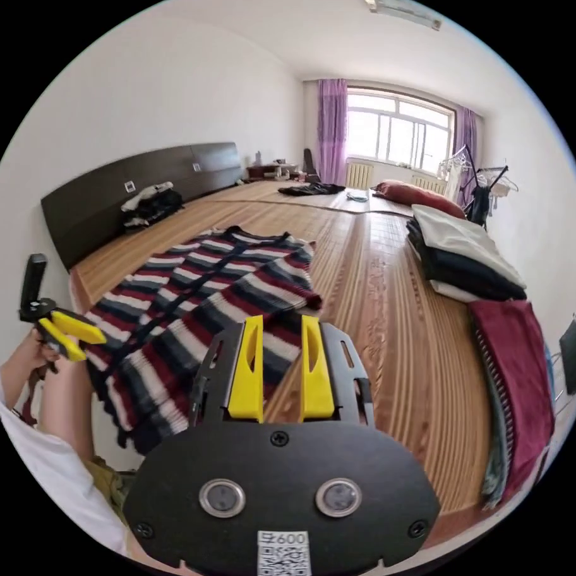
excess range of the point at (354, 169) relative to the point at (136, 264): 3284 millimeters
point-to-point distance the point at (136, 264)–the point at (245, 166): 2585 millimeters
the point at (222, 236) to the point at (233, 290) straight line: 402 millimeters
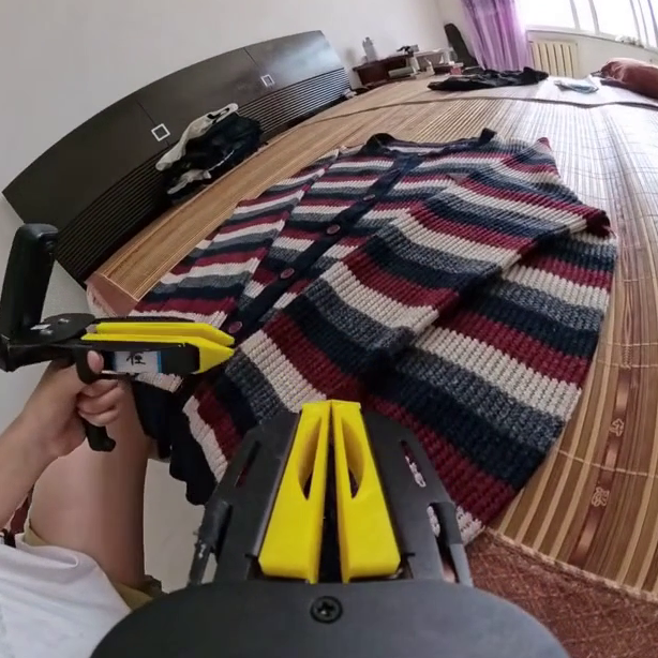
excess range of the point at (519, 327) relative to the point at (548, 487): 72 millimeters
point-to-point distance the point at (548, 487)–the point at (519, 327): 123 millimeters
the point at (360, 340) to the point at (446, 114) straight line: 868 millimeters
